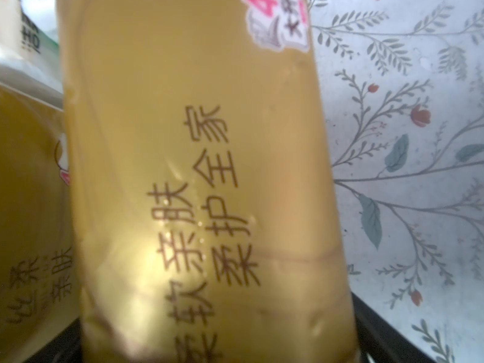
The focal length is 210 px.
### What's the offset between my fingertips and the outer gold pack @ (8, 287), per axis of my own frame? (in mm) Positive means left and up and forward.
[87, 16, -10]

